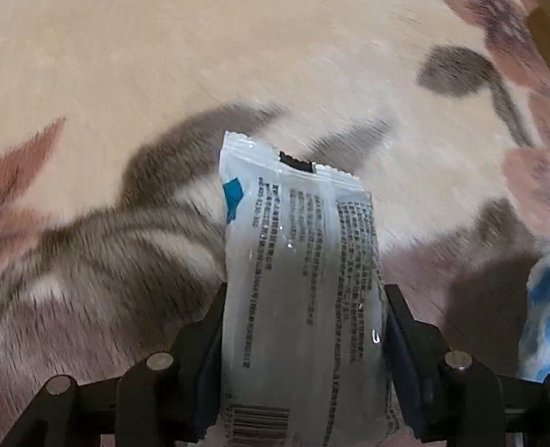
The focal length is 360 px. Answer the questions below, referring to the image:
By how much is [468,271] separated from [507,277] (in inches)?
1.23

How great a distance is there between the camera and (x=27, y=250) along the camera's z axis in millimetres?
157

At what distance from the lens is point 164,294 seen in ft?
0.538

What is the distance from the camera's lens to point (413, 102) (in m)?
0.216

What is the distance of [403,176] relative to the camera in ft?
0.660

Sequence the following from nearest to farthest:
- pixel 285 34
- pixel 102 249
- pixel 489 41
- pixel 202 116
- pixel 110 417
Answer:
pixel 110 417, pixel 102 249, pixel 202 116, pixel 285 34, pixel 489 41

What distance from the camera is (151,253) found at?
16.6 centimetres

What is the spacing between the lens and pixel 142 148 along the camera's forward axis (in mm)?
180

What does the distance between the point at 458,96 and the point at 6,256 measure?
0.998 feet

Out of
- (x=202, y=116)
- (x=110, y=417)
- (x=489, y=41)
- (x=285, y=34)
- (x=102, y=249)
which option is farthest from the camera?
(x=489, y=41)

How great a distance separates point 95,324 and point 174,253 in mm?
54

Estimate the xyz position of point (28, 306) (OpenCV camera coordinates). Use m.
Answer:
(-0.126, 0.043, 0.149)

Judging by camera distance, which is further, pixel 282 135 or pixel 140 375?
pixel 282 135

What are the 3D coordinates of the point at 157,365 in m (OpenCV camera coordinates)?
(-0.029, 0.034, 0.079)

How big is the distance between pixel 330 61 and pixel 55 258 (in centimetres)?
19.5

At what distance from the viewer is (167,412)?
0.069 metres

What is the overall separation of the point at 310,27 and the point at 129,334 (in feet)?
0.699

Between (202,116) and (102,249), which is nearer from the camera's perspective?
(102,249)

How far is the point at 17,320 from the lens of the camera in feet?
0.482

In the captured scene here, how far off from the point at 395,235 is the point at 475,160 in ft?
0.270

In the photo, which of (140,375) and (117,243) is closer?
(140,375)

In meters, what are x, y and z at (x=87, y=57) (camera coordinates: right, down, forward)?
(-0.136, -0.114, 0.212)

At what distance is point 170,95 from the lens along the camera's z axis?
195 mm
